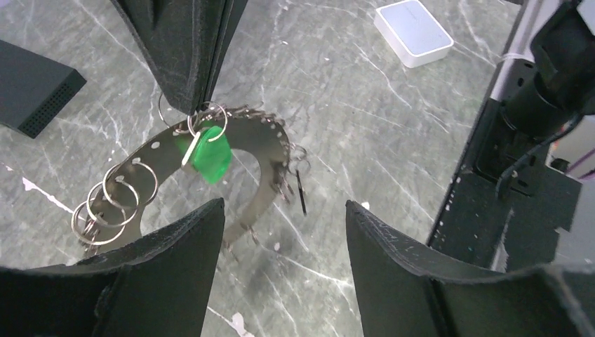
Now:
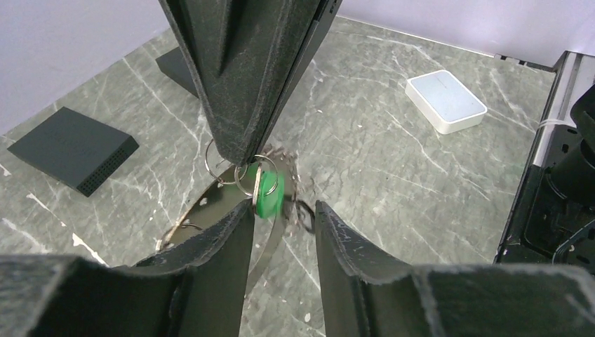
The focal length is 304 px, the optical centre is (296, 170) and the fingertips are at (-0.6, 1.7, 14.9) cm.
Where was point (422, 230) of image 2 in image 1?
[385, 162]
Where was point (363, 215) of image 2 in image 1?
[329, 149]
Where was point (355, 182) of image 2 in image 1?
[321, 117]
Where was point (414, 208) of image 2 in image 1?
[378, 142]
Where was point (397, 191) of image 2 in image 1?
[363, 125]
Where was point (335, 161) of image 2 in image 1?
[301, 95]
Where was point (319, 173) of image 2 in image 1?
[285, 108]
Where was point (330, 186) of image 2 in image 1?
[296, 121]
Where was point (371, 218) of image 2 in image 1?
[337, 152]
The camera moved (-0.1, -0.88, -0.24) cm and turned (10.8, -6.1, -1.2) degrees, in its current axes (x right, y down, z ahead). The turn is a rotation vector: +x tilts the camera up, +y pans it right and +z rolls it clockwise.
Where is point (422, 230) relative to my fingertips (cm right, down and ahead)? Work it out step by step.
Match in image 1: (385, 162)
Lens distortion: small
With the camera's turn undone = (385, 162) rotated by (-10.8, 6.1, 1.2) degrees = (423, 223)
Parallax in y = 223 − 230 = -7 px, too small to triangulate
Estimated depth ≈ 34.2 cm
Right of the camera = (x − centre x) × depth ÷ focal length = (422 − 296) × 34.2 ÷ 304 = 14.2 cm
Down from the camera = (y − centre y) × depth ÷ focal length = (230 − 170) × 34.2 ÷ 304 = 6.8 cm
From the fingertips = (right, down, depth) − fingertips = (14.2, 6.8, 34.2) − (-0.6, 1.7, 14.9) = (14.8, 5.1, 19.3) cm
Between the fingers? no
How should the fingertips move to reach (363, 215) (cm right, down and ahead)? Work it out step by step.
Match in image 1: (329, 149)
Lens distortion: small
With the camera's turn undone = (329, 149) rotated by (-10.8, 6.1, 1.2) degrees = (362, 208)
Parallax in y = 208 − 215 = -7 px, too small to triangulate
Estimated depth ≈ 35.9 cm
Right of the camera = (x − centre x) × depth ÷ focal length = (363 − 296) × 35.9 ÷ 304 = 7.9 cm
Down from the camera = (y − centre y) × depth ÷ focal length = (215 − 170) × 35.9 ÷ 304 = 5.3 cm
From the fingertips = (right, down, depth) − fingertips = (7.9, 5.3, 35.9) − (-0.6, 1.7, 14.9) = (8.5, 3.6, 21.0) cm
Between the fingers? no
